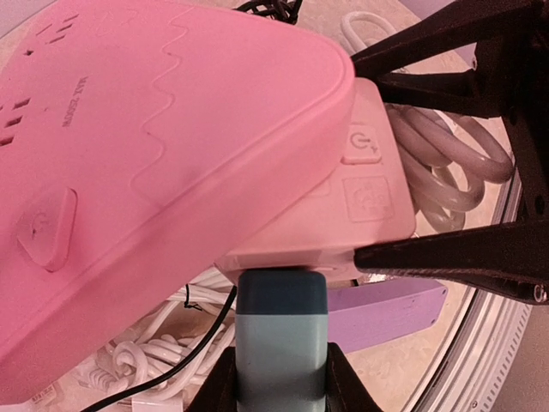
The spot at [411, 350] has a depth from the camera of 289 mm.
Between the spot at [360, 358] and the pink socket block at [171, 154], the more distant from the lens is the spot at [360, 358].
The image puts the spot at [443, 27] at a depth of 71 mm.
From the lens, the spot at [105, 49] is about 61 mm away.
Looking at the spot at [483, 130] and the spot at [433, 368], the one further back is the spot at [433, 368].
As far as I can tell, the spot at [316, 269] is 85 mm from the camera.
